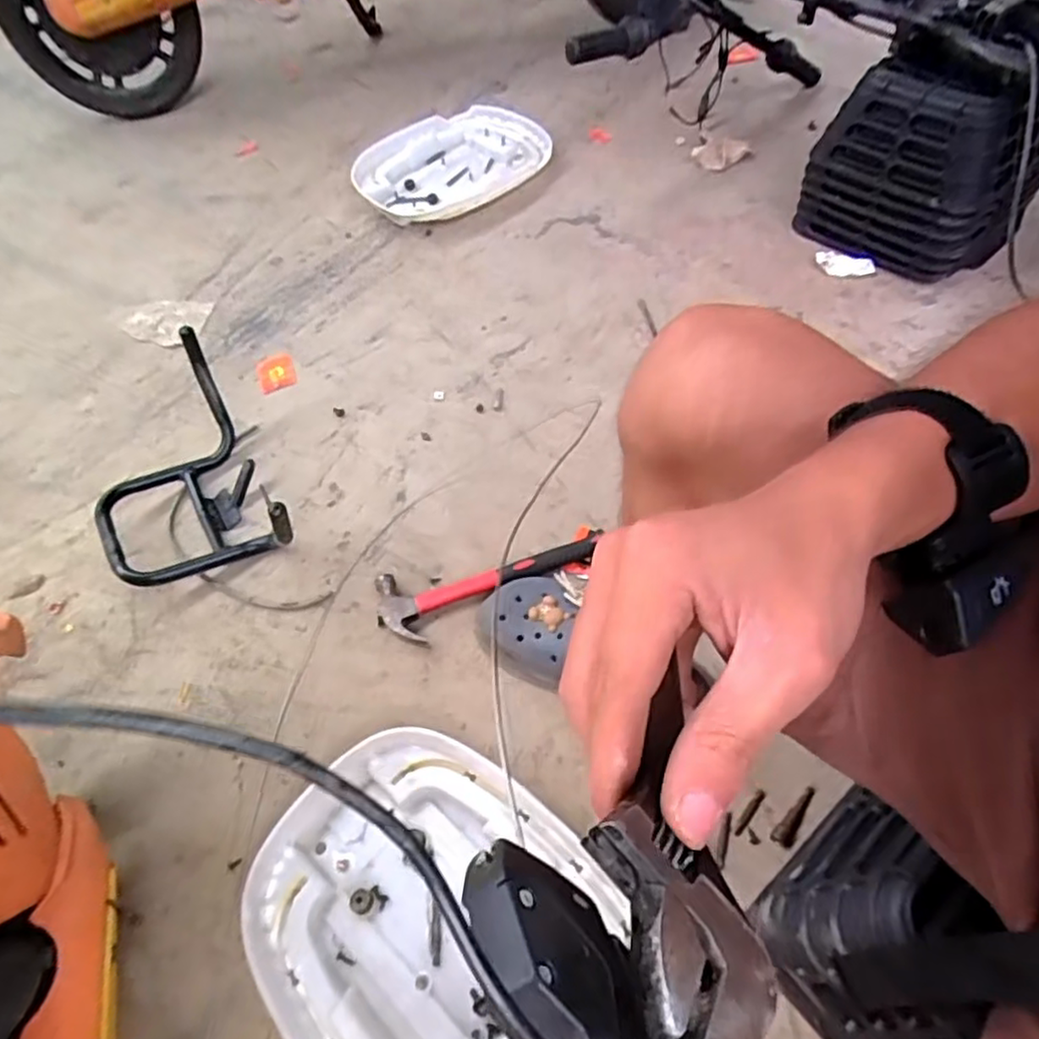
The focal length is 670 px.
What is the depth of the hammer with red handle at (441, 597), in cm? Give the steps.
Endpoints: (378, 606), (590, 563)
True size ~ 25.4 cm
Size in pixels = sqrt((590 - 378)**2 + (606 - 563)**2) = 216 px
Depth = focal length * true size / size in pixels = 670 * 25.4 / 216 = 78.8 cm
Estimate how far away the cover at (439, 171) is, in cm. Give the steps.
Endpoints: (366, 200), (540, 126)
True size ~ 35.8 cm
Size in pixels = sqrt((540 - 366)**2 + (200 - 126)**2) = 189 px
Depth = focal length * true size / size in pixels = 670 * 35.8 / 189 = 126.9 cm
